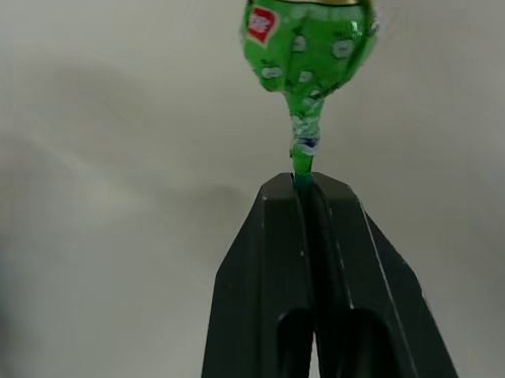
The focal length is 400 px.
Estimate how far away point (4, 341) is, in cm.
10.3
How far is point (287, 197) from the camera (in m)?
0.076
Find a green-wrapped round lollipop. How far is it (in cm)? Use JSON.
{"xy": [308, 33], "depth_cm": 7.8}
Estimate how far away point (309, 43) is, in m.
0.079
